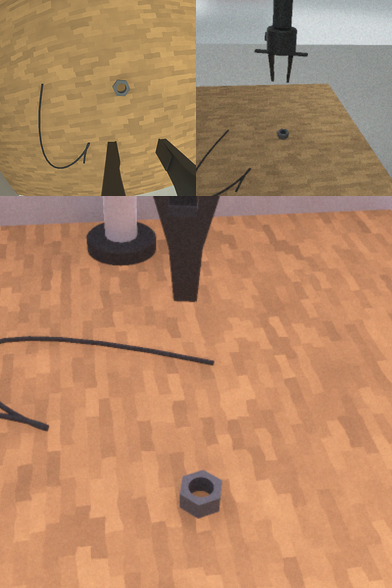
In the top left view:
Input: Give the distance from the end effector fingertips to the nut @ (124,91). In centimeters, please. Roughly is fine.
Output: About 19 centimeters
